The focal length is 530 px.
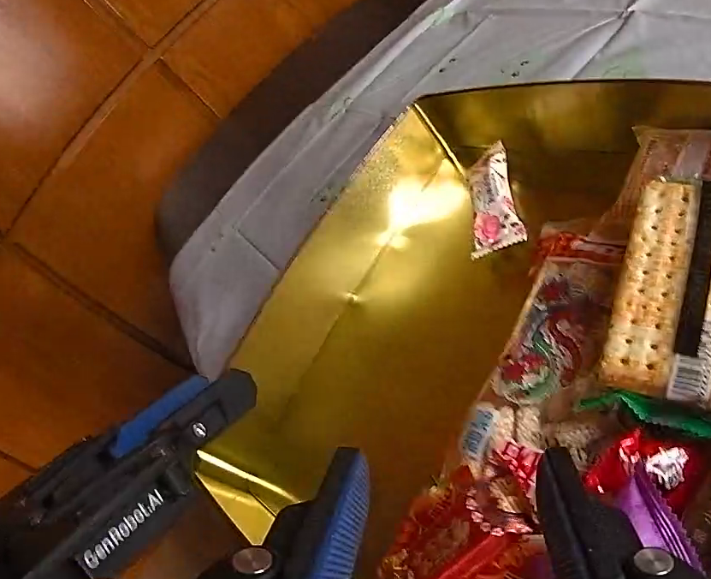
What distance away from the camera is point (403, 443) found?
0.841ft

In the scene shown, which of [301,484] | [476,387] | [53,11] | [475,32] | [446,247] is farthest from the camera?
[53,11]

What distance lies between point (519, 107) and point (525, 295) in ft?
0.395

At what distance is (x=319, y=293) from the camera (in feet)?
1.073

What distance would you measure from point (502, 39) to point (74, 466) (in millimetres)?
458

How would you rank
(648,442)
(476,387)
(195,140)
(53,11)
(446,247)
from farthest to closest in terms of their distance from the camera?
1. (195,140)
2. (53,11)
3. (446,247)
4. (476,387)
5. (648,442)

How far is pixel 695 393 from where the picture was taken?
0.147 meters

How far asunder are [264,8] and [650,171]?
0.814m

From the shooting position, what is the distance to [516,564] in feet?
0.523

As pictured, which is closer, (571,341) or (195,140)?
(571,341)

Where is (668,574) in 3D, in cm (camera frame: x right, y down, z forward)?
(4.7, 4.4, 6.2)

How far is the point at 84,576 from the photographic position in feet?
0.396

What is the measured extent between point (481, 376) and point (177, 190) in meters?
0.644

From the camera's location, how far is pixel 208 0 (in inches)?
30.59

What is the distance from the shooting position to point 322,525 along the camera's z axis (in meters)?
0.089

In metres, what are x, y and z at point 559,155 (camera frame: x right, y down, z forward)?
(0.122, -0.084, 0.298)

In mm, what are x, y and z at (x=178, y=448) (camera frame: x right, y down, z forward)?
(-62, 53, 168)

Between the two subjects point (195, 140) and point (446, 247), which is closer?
point (446, 247)

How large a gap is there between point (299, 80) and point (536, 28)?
387 millimetres

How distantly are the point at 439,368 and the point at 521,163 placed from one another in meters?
0.144

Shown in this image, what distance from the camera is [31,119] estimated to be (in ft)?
2.324

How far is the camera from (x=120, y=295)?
90.1 centimetres
